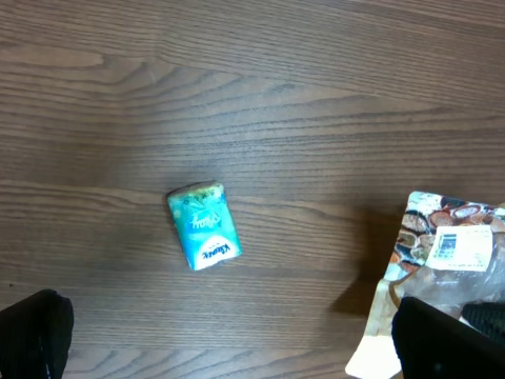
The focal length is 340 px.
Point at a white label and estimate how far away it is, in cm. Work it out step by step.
Location: (461, 253)
Edges: (431, 248), (491, 248)
Size in the image = 491 - 431 = 60 px
Physical size ≈ 4.6 cm
Distance from the camera = focal length * physical size / size in the image = 340 * 4.6 / 60 = 26.1 cm
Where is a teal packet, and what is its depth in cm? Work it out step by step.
Location: (199, 206)
Edges: (192, 184), (217, 263)
Size in the image = sqrt((217 - 192)^2 + (263 - 184)^2) = 83 px
Physical size ≈ 7.7 cm
Distance from the camera = focal length * physical size / size in the image = 340 * 7.7 / 83 = 31.5 cm
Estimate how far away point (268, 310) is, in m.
0.365
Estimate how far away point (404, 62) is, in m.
0.364
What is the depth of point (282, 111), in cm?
34.5
